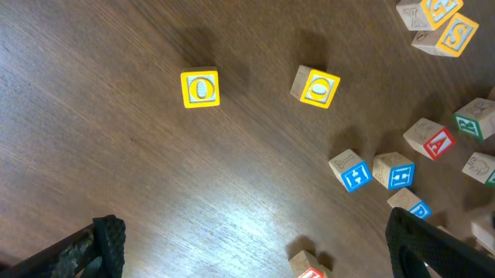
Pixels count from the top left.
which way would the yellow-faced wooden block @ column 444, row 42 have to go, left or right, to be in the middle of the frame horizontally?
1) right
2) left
2

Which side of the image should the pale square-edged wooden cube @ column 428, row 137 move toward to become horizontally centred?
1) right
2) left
2

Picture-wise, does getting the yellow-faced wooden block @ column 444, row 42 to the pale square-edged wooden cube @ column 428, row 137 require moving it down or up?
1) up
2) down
2

